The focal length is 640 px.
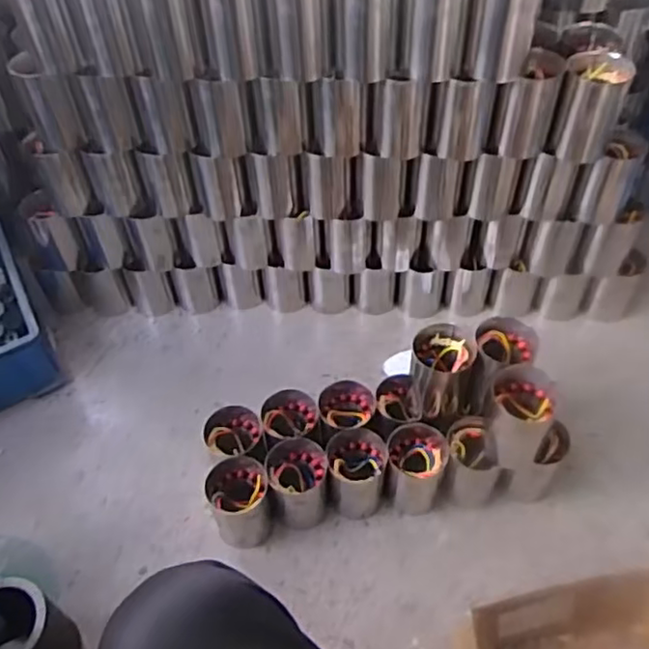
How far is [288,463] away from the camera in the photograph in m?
0.964

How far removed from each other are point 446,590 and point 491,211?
2.011 ft

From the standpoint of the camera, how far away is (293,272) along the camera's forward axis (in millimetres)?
1215

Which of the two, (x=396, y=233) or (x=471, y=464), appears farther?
(x=396, y=233)

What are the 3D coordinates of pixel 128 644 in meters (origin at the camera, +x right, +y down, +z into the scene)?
(-0.135, 0.221, 0.440)

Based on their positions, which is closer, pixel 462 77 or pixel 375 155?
pixel 462 77

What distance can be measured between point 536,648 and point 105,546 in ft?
2.116

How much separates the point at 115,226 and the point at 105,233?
0.025m

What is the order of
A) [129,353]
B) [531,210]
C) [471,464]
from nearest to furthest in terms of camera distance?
1. [471,464]
2. [531,210]
3. [129,353]

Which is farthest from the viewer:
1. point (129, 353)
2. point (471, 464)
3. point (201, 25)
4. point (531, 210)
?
point (129, 353)

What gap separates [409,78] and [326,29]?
0.135 metres

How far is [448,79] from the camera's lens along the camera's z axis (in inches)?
35.18

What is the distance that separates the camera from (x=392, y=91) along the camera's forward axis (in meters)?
0.914

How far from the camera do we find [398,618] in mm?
907

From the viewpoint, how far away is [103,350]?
4.034 ft

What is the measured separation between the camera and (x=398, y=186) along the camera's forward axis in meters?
1.046

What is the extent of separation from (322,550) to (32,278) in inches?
29.53

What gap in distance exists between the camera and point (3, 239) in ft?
4.059

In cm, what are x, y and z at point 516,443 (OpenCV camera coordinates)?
(26.5, 16.5, 88.1)

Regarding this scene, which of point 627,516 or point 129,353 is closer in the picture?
point 627,516

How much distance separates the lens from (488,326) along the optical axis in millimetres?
954

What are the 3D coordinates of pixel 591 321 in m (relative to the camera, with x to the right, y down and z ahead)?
(0.523, -0.007, 1.246)

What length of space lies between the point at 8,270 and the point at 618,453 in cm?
113.3
